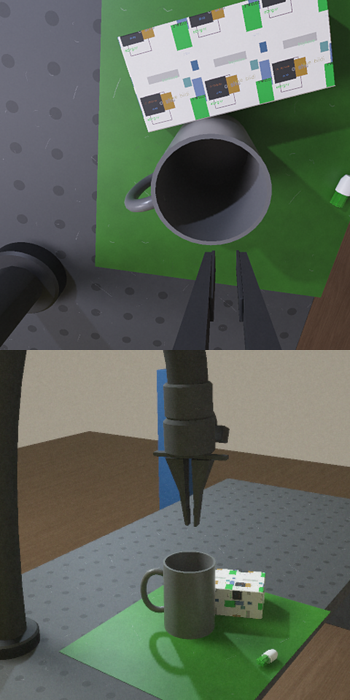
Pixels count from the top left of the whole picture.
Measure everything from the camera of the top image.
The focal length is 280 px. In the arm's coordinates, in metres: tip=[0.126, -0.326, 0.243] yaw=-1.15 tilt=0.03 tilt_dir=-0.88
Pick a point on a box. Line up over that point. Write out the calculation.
Box: pixel (229, 60)
Where the gripper would land: (219, 156)
Gap right in the image ≈ 0.009 m
Gap up in the image ≈ 0.089 m
Image right, in the arm's axes = (cos(yaw), sin(yaw)) = (cos(-1.15), sin(-1.15)) = (0.408, -0.913)
Image up, in the arm's axes = (-sin(yaw), cos(yaw)) = (0.913, 0.408)
Move = gap right × image right + gap up × image up = 0.009 × (0.408, -0.913) + 0.089 × (0.913, 0.408) = (0.085, 0.028) m
Goal = tip + move = (0.126, -0.326) + (0.085, 0.028) = (0.211, -0.298) m
Distance to move = √(0.085² + 0.028²) = 0.089 m
Lined up to begin with (within 0.02 m)? 0.089 ≥ 0.02, so no
